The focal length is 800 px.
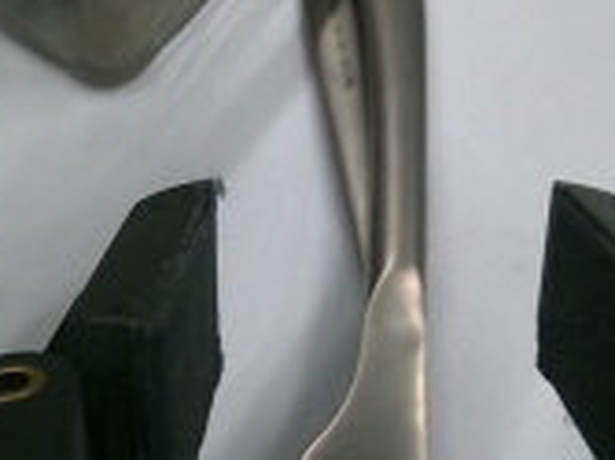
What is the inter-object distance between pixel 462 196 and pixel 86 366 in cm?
11.2

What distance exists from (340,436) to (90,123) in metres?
0.09

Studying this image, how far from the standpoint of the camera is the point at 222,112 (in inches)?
6.82

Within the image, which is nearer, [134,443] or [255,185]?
[134,443]

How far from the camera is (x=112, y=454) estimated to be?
0.241 ft

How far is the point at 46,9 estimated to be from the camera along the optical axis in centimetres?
15.8

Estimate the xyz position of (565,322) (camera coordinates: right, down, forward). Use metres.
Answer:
(0.031, 0.011, 0.095)

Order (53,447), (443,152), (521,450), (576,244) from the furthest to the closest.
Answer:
1. (443,152)
2. (521,450)
3. (576,244)
4. (53,447)

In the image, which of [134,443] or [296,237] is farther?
[296,237]

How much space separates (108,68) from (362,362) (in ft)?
0.27

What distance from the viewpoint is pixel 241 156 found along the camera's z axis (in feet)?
0.55

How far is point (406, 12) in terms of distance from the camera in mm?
182

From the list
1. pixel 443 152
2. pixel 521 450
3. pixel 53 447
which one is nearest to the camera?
pixel 53 447

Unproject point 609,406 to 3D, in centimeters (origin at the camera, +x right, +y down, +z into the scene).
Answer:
(3.2, 1.9, 8.5)

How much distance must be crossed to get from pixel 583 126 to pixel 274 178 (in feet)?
0.23

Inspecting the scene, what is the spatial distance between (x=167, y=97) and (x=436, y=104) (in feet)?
0.20

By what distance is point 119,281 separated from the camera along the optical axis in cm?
7.8

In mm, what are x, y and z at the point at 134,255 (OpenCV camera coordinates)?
(-18, 3, 84)

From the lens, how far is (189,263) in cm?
8.5

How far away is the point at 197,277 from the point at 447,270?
8.2cm

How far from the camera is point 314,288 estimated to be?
0.16 metres

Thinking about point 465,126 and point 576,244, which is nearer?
point 576,244

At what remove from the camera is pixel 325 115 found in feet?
0.57
